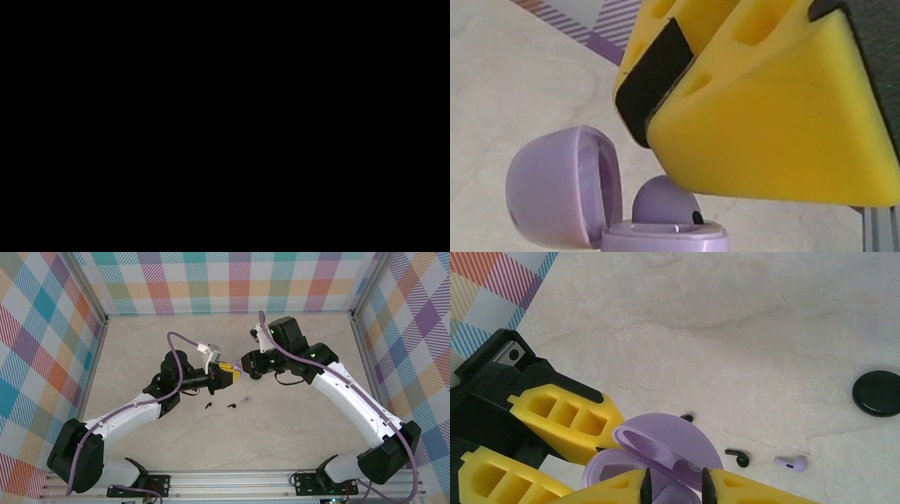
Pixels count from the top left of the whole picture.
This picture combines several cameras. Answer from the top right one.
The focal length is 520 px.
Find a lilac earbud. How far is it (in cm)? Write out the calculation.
Location: (663, 199)
Endpoints: (635, 199), (696, 199)
Span in the image = 696 - 635 = 61 px
Real span ≈ 1.1 cm
Distance from the camera = focal length * real span / span in the image = 520 * 1.1 / 61 = 9.4 cm
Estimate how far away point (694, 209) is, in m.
0.092
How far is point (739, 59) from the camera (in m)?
0.078
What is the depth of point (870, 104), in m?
0.072
